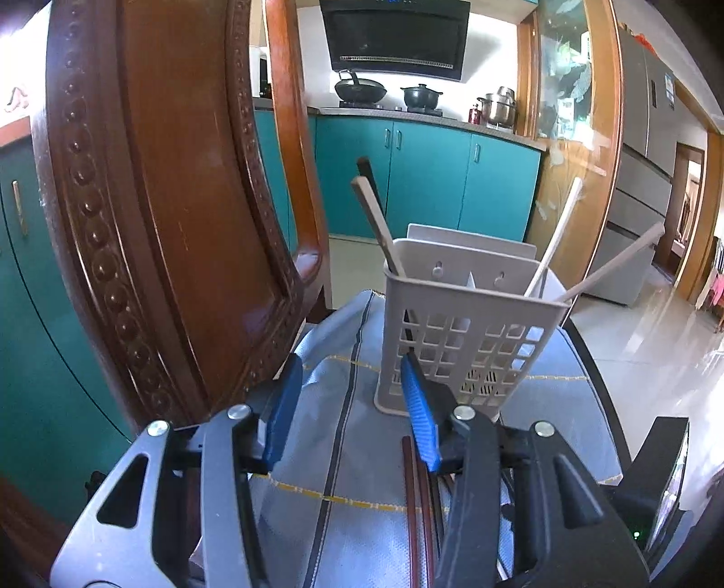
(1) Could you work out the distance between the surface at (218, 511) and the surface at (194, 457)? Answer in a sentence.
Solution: I'd say 28 millimetres.
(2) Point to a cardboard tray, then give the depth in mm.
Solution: There isn't a cardboard tray in this view.
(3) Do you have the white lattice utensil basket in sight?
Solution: Yes.
